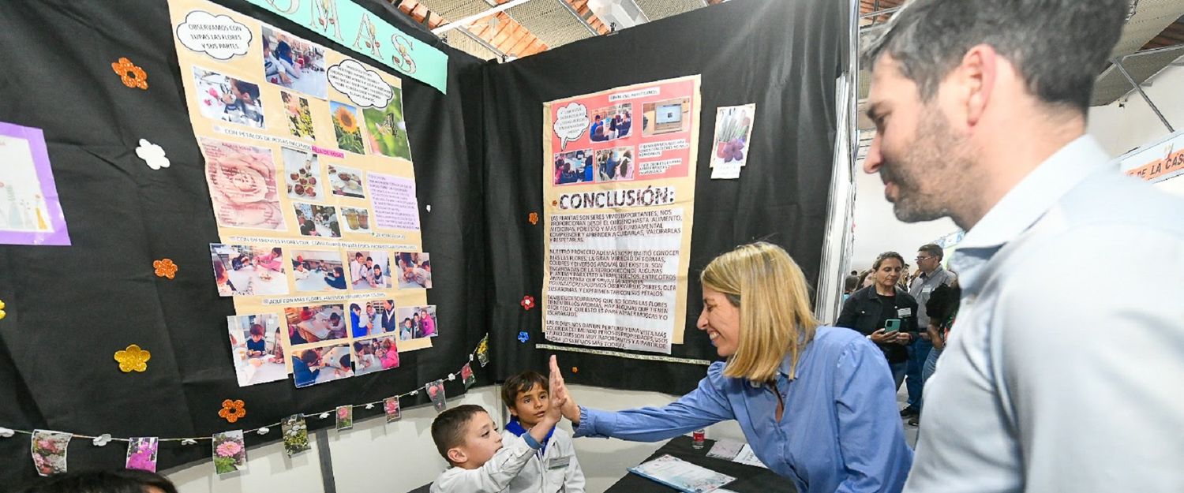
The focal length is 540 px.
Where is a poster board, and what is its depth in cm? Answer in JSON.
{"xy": [620, 215], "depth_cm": 229.6}
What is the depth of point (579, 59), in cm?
238.6
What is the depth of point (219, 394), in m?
1.677
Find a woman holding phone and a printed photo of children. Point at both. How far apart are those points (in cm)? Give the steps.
Woman holding phone: pixel (885, 313), depth ≈ 365.5 cm
Printed photo of children: pixel (249, 270), depth ≈ 172.2 cm
Difference across the image ≈ 307.5 cm
Depth difference = 365.5 - 172.2 = 193.3 cm
Straight-line distance = √(difference across the image² + depth difference²) = √(307.5² + 193.3²) = 363.2 cm
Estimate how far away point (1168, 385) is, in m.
0.630
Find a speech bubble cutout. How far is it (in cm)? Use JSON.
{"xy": [213, 35], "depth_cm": 166.2}
